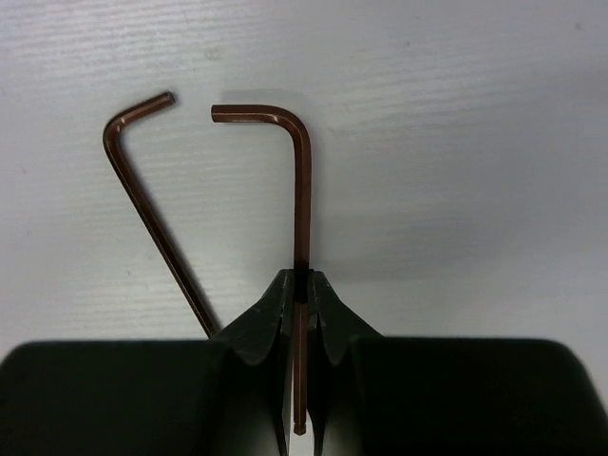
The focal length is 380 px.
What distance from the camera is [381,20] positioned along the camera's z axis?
12.6 cm

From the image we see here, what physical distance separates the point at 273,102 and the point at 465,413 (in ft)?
0.40

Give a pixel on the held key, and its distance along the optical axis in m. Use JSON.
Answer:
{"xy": [304, 190], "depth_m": 0.142}

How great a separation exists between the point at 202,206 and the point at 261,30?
0.07 m

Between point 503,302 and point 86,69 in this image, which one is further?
point 503,302

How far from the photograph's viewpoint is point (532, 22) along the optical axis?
0.13m

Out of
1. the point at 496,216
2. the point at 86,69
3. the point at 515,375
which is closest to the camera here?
the point at 515,375

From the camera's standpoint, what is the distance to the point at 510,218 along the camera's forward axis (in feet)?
0.49

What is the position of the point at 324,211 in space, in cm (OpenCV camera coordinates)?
(0.9, -0.6, 14.7)

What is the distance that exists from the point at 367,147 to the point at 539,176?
69 mm

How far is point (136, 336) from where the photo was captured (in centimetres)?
16.4

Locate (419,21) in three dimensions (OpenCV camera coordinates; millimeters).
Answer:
(41, -70, 126)

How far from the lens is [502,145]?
14.0 centimetres

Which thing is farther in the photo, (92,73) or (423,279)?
(423,279)

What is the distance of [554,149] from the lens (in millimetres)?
141

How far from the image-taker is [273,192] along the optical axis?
0.14 meters

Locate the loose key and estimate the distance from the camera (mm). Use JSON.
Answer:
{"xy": [153, 218], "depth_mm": 145}

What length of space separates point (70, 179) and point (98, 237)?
2.4cm

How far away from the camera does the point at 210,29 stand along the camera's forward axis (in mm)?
126
